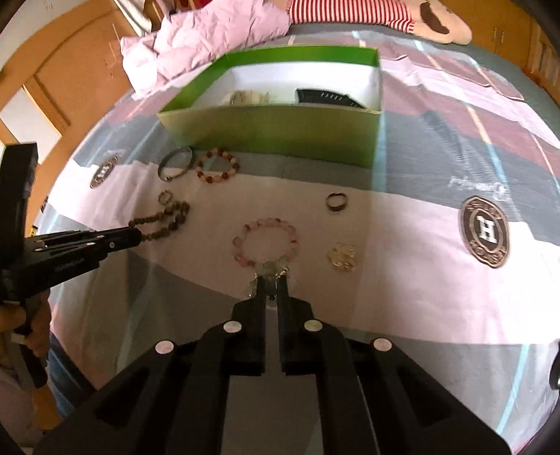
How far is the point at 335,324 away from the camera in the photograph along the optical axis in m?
0.16

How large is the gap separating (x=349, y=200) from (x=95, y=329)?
33.4cm

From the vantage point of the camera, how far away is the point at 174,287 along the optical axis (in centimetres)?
19.9

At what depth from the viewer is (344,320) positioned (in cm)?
15.9

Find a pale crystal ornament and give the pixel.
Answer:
(272,269)

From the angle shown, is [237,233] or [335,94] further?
[335,94]

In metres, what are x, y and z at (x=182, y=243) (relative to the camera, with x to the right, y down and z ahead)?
(-0.103, 0.017, 0.222)

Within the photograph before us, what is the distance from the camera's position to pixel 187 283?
7.82 inches

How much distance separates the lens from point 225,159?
272 mm

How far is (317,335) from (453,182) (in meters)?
0.24

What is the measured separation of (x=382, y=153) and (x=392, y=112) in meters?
0.10

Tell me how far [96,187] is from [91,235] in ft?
0.86

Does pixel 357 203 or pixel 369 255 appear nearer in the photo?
pixel 369 255

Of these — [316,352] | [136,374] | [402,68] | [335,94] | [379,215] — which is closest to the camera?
[136,374]

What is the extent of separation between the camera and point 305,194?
222mm

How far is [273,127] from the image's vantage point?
21.7 cm

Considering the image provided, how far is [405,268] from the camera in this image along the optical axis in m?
0.17

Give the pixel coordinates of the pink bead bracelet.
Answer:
(265, 242)

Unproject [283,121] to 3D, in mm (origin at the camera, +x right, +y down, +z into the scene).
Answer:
(4, -106, 206)
